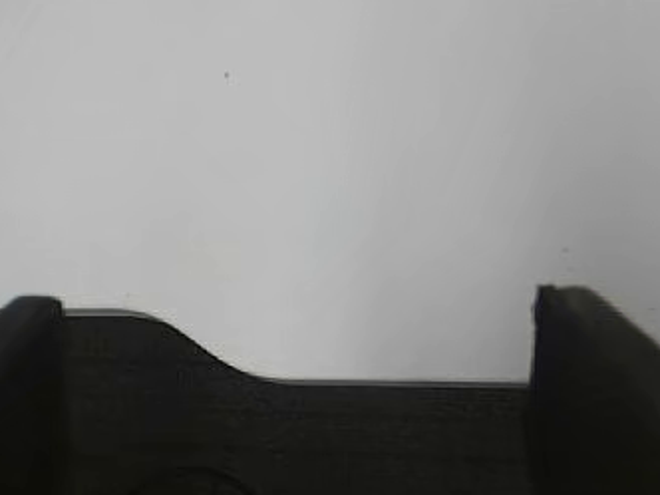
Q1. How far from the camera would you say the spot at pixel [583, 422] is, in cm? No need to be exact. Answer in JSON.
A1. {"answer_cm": 10}

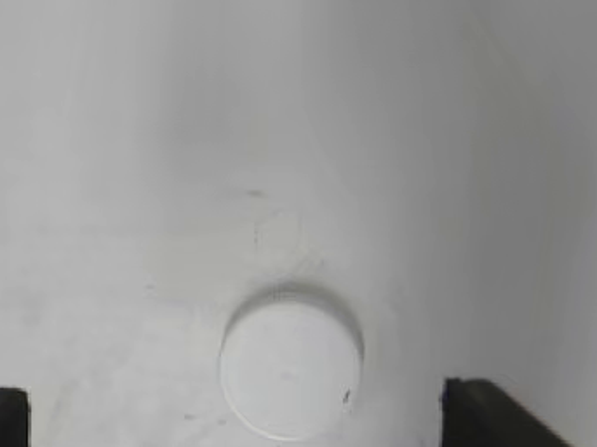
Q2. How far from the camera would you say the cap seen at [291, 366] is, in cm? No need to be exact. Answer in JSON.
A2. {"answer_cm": 22}

